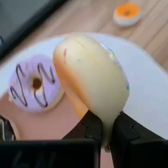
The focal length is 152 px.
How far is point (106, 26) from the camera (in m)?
0.293
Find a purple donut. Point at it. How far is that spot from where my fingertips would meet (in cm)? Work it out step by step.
Where the fingertips would meet: at (104, 112), depth ≈ 11.0 cm
Purple donut: at (36, 86), depth ≈ 22.1 cm
Ahead = object depth − fingertip depth = 22.1 − 11.0 = 11.1 cm
Right of the fingertips ≈ -8.8 cm
Down from the fingertips ≈ -1.8 cm
Total distance = √(ahead² + right² + down²) = √(11.1² + (-8.8)² + (-1.8)²) = 14.3 cm
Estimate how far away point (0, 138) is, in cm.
19.5
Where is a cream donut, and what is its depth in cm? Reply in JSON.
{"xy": [93, 80], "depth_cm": 8.8}
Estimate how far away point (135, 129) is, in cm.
6.7
